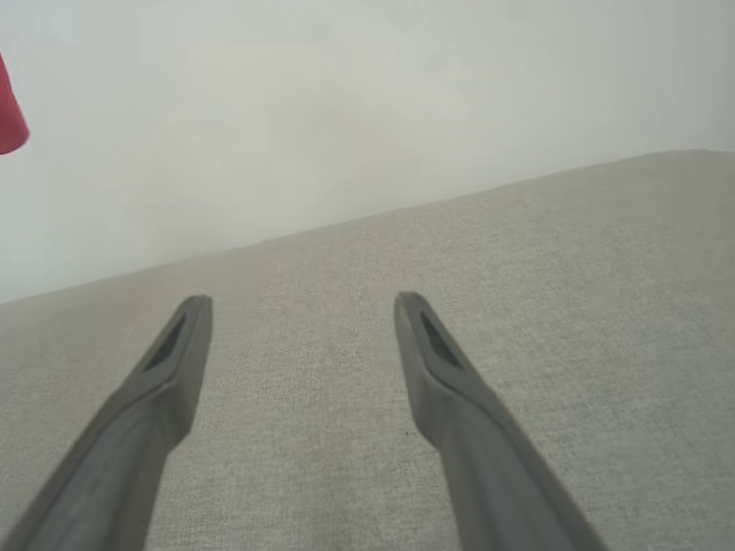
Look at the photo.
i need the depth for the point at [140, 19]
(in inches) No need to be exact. approx. 20 inches
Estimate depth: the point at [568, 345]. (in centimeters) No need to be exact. approx. 25 centimeters
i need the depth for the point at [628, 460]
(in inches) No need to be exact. approx. 8 inches
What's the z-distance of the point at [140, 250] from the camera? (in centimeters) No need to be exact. approx. 64 centimeters
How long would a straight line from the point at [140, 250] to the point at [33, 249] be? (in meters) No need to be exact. approx. 0.17 meters
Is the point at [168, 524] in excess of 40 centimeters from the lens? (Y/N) N
